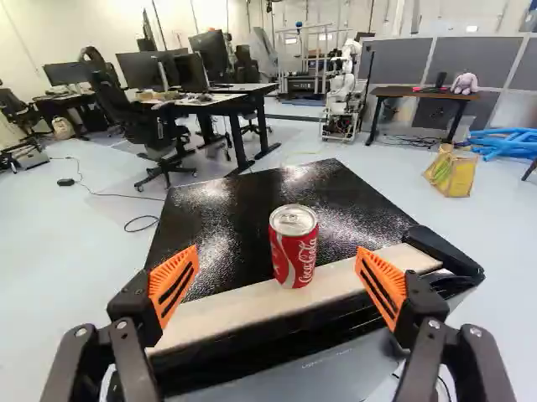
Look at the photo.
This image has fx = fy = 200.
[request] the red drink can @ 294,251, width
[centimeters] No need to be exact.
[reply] 5 cm
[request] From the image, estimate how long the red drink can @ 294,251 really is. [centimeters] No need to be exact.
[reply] 11 cm
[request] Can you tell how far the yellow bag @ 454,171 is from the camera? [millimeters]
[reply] 1647 mm
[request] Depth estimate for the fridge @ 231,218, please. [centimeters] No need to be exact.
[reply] 41 cm
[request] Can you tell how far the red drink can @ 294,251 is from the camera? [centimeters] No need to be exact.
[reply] 23 cm
